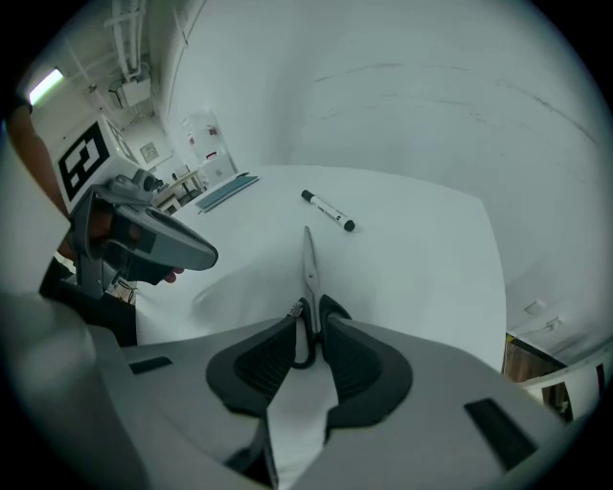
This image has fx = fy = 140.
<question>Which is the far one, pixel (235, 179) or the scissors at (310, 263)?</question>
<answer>pixel (235, 179)</answer>
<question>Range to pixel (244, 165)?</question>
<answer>around 111.4 centimeters</answer>
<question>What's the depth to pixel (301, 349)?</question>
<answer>around 11.9 centimeters</answer>
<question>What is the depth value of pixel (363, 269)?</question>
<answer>around 15.2 centimeters</answer>
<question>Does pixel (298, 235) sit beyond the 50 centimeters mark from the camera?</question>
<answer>no</answer>
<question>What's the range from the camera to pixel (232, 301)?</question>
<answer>around 15.4 centimeters</answer>
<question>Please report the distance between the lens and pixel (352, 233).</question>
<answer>around 19.3 centimeters</answer>
